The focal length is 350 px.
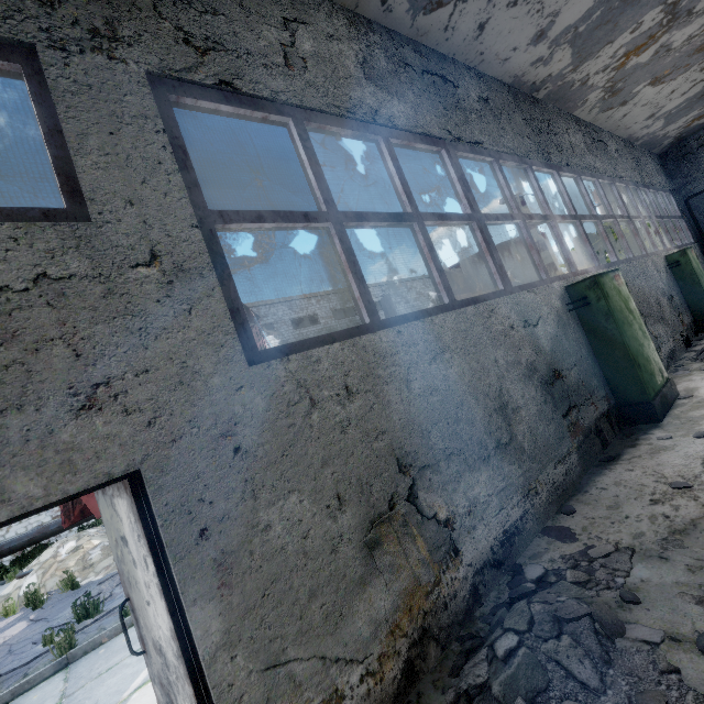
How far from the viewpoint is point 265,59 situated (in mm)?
3547

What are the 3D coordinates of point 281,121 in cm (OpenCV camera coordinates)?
(-72, -233, 356)

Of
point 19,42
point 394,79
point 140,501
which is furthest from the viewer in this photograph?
point 394,79

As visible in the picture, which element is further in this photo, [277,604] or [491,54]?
[491,54]

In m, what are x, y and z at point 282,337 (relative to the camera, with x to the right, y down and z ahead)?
(-5.84, -1.24, 29.42)

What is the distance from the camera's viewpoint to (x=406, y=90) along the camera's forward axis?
4934 mm

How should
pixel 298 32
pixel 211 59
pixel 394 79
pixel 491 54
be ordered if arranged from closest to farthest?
pixel 211 59 → pixel 298 32 → pixel 394 79 → pixel 491 54

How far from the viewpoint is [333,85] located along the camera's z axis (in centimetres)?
405

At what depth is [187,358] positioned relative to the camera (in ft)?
7.66

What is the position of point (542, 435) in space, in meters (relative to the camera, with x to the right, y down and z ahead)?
(2.38, 1.03, 4.39)

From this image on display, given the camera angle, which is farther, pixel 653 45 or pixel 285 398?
pixel 653 45

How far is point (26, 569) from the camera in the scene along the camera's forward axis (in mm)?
9906

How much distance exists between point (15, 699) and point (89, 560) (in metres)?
5.68

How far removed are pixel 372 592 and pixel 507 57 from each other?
8802mm

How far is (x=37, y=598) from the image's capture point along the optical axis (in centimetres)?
835

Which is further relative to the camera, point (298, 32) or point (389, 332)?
point (298, 32)

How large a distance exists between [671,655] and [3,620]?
12.9 metres

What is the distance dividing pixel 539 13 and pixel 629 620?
8411 mm

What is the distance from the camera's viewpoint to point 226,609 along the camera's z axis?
2.06 meters

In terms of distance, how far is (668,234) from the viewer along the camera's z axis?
12.3 metres

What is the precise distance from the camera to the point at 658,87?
9828 millimetres

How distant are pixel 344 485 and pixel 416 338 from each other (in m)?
1.65

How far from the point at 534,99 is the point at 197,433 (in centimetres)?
996
